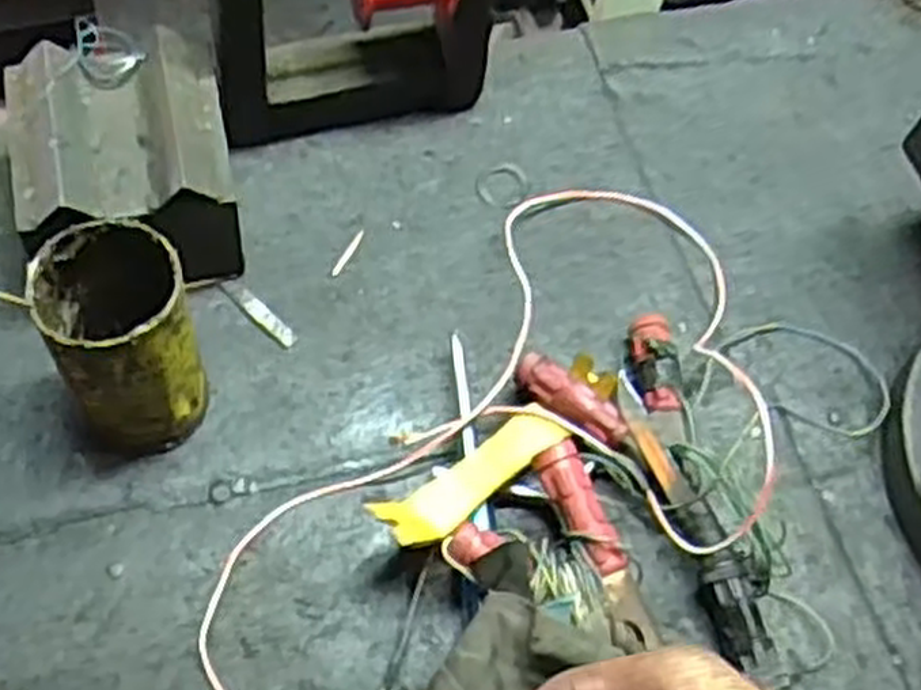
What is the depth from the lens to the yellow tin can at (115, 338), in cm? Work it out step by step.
Edge pixels: (79, 223), (167, 450)
True size across the line of sight: about 12.8 cm
Size in the image = sqrt((167 - 79)^2 + (450 - 223)^2) = 243 px
Focal length: about 1050 px
Depth = focal length * true size / size in the image = 1050 * 12.8 / 243 = 55.3 cm
